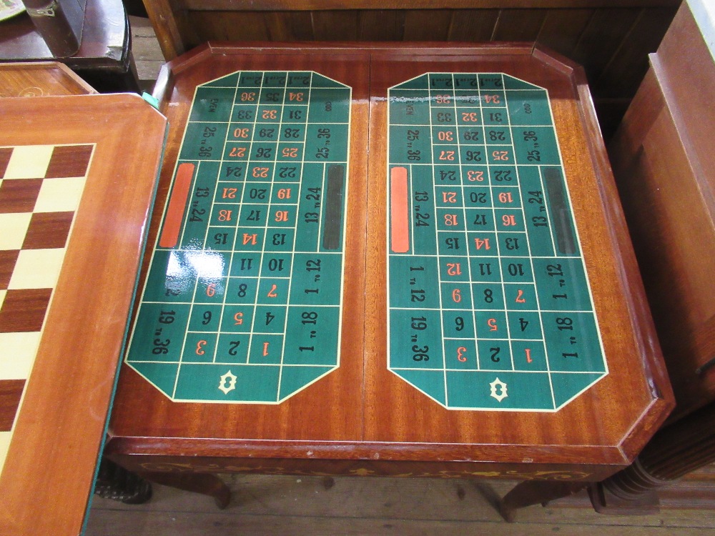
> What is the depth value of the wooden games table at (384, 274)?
37.3 inches
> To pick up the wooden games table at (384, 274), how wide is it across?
30.3 inches
